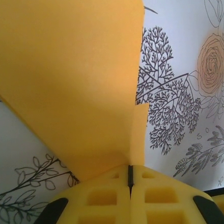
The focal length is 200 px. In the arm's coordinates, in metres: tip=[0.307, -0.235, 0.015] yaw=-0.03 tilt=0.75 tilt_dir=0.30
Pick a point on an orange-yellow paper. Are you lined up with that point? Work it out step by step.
Orange-yellow paper: pixel (63, 66)
Where the gripper would land if lowered straight down: (127, 173)
Error right in the picture ≈ -0.029 m
Error up in the picture ≈ 0.051 m
Picture right, in the arm's axes = (cos(yaw), sin(yaw)) = (cos(-0.03), sin(-0.03)) = (1.000, -0.030)
Picture up, in the arm's axes = (-sin(yaw), cos(yaw)) = (0.030, 1.000)
Move = error right · picture right + error up · picture up = -0.029 · (1.000, -0.030) + 0.051 · (0.030, 1.000) = (-0.027, 0.052) m
Goal = tip + move = (0.307, -0.235) + (-0.027, 0.052) = (0.280, -0.183) m
Length of the move = √((-0.027)² + 0.052²) = 0.059 m
Lined up (within 0.02 m)? 0.059 ≥ 0.02, so no
